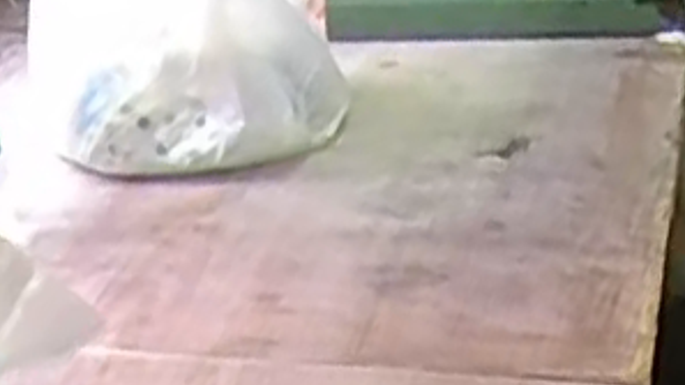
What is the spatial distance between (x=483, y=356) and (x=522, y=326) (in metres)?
0.034

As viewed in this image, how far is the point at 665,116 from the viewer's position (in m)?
0.996

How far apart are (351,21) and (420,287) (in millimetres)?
507

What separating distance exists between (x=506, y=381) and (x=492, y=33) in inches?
20.91

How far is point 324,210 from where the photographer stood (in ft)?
3.101

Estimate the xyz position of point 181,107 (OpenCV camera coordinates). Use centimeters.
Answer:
(-12.3, -6.5, 100.1)

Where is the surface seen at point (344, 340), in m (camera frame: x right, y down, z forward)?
(0.001, 0.090, 0.811)

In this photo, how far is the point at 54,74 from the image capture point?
102.7 cm

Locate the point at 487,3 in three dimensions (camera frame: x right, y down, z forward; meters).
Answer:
(0.131, -0.171, 1.181)

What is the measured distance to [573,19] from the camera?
3.816 feet

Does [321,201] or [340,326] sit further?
[321,201]

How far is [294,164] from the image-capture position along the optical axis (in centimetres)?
102.6

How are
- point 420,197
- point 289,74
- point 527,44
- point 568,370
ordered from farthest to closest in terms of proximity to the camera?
point 527,44 > point 289,74 > point 420,197 > point 568,370

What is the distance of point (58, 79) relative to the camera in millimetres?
1025

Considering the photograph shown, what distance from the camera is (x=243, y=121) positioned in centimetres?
97.4

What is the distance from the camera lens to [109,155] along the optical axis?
1.019 meters

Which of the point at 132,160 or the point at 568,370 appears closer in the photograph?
the point at 568,370

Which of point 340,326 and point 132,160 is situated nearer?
point 340,326

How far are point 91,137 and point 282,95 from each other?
0.504 ft

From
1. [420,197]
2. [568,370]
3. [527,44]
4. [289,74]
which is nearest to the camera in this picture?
[568,370]

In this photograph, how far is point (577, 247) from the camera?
0.858 meters

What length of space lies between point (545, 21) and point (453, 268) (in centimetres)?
39.5

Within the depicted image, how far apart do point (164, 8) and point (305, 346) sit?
11.97 inches
